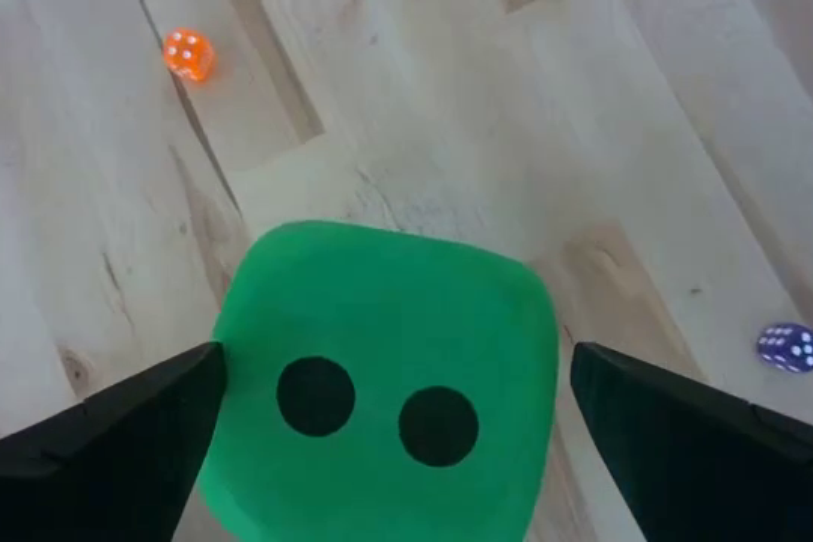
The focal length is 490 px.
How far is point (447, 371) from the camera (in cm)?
10.6
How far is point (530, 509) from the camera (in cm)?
10.6
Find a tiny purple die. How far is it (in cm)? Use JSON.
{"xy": [791, 347], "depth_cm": 17.2}
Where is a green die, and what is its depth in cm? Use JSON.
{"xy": [386, 331], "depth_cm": 10.7}
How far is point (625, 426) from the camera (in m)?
0.089
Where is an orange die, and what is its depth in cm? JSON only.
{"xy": [188, 50], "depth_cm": 18.4}
